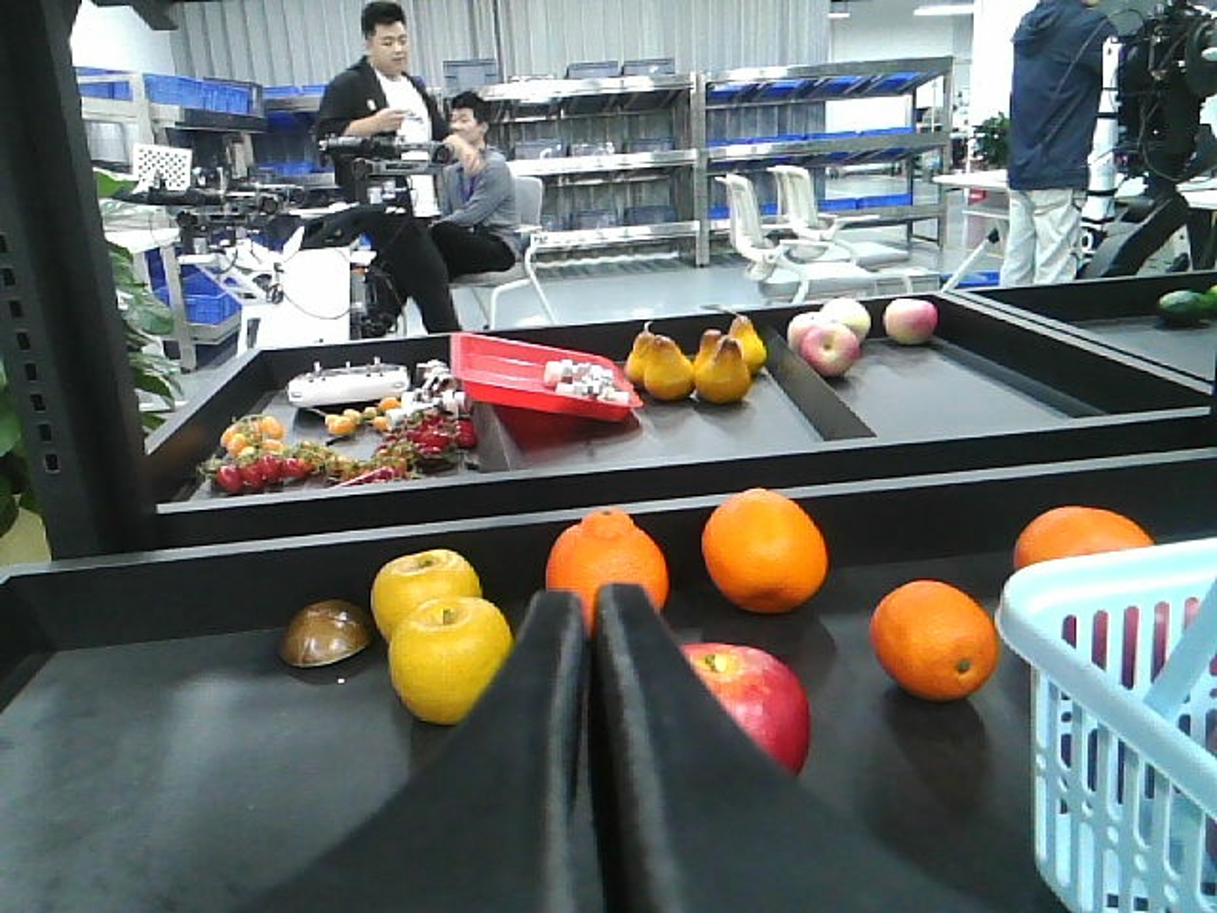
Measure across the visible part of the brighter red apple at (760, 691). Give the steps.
Real size ≈ 7.4 cm
Endpoints: (715, 643), (809, 744)
Size in the image = sqrt((809 - 715)^2 + (744 - 643)^2) = 138 px
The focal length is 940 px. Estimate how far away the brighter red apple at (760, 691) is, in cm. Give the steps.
Depth = focal length * real size / size in the image = 940 * 7.4 / 138 = 50.4 cm
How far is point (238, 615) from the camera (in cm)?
76.1
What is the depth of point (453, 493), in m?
0.86
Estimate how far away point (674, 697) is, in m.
0.09
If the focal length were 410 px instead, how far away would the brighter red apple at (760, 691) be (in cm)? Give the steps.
Depth = focal length * real size / size in the image = 410 * 7.4 / 138 = 22.0 cm
